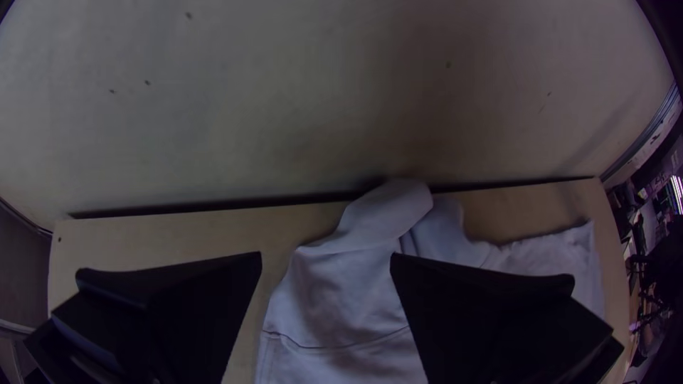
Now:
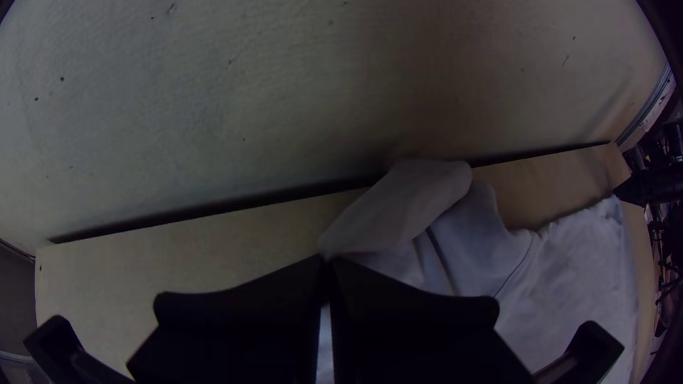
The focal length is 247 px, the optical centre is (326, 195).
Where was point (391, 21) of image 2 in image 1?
[399, 86]
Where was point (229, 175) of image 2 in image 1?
[262, 177]
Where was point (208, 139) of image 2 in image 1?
[255, 149]
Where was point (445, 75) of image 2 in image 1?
[433, 122]
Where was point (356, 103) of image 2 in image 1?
[366, 137]
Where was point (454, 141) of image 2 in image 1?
[437, 169]
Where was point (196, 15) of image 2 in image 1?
[272, 65]
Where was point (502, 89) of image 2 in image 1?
[479, 132]
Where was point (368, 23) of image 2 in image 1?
[384, 87]
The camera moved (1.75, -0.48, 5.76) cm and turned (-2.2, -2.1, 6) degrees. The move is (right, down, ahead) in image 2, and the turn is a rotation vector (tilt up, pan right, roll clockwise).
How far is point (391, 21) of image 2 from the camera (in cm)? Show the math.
Same point in image 1: (399, 86)
Lens distortion: too large to triangulate
Depth by eye ≈ 9.2 cm
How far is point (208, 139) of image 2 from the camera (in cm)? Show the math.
Same point in image 1: (255, 149)
Lens distortion: too large to triangulate
Depth by eye ≈ 13.5 cm
